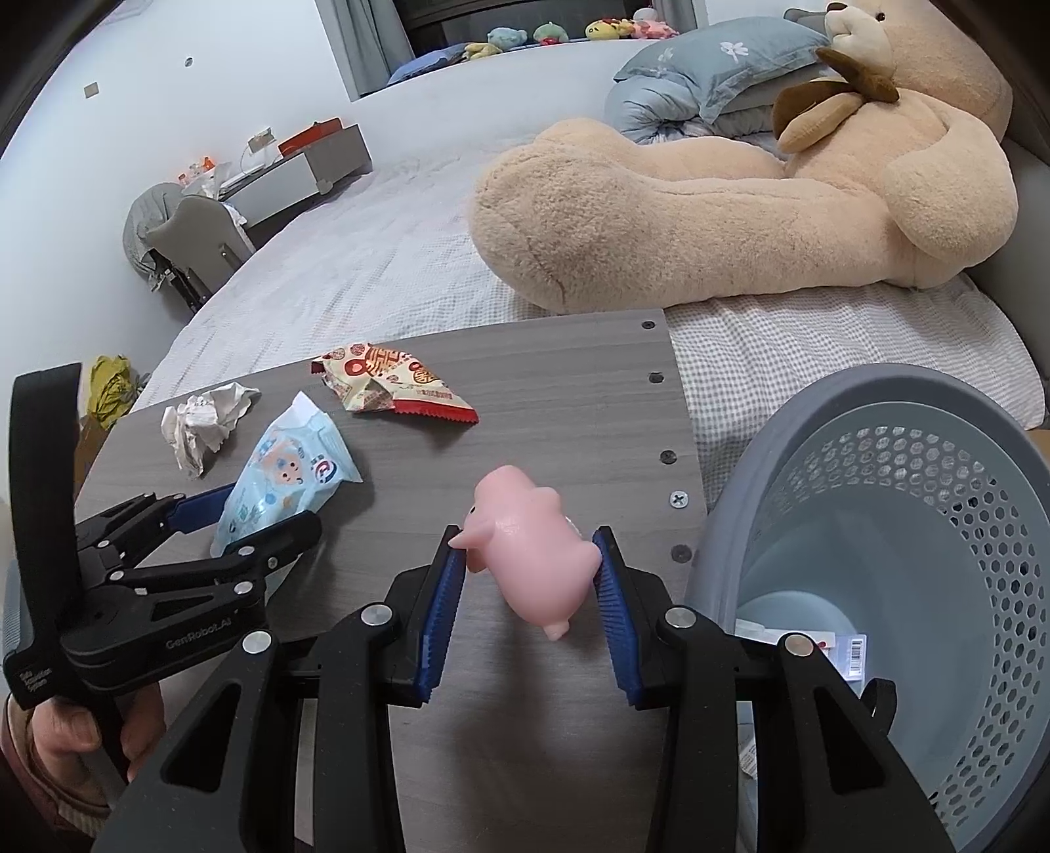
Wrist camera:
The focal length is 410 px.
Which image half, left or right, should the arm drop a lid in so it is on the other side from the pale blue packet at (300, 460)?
Right
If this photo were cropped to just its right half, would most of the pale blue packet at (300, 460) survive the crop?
No
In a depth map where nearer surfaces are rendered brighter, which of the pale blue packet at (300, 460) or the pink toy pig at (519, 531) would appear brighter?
The pink toy pig
